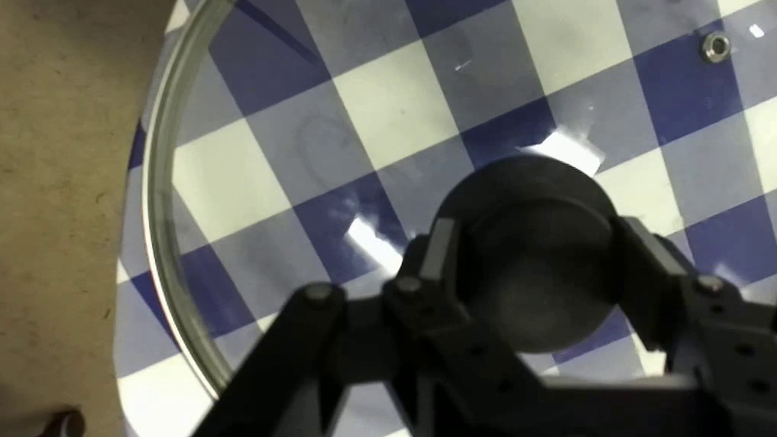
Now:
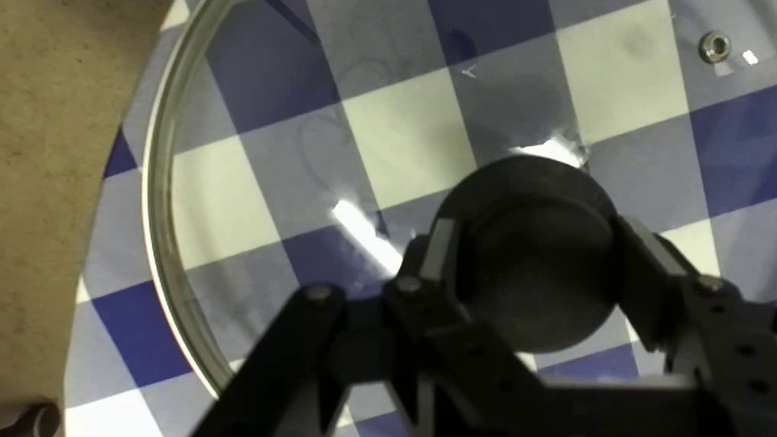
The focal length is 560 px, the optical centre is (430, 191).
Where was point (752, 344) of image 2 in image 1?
on the gripper
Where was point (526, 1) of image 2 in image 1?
out of view
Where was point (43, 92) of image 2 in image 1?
[26, 107]
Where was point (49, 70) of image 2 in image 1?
[29, 85]
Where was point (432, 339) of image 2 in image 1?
on the gripper
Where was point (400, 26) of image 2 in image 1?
[389, 22]
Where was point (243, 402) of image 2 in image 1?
on the gripper
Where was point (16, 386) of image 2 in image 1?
[37, 397]
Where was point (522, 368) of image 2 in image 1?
on the gripper
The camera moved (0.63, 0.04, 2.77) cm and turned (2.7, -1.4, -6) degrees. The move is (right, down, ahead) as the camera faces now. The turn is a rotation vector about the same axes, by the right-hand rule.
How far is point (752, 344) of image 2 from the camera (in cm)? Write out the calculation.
In image 1: it moves with the camera, so can't triangulate
Depth: about 9.9 cm
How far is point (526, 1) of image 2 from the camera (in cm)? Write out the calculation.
In image 1: out of view, so can't triangulate
Depth: about 19.4 cm
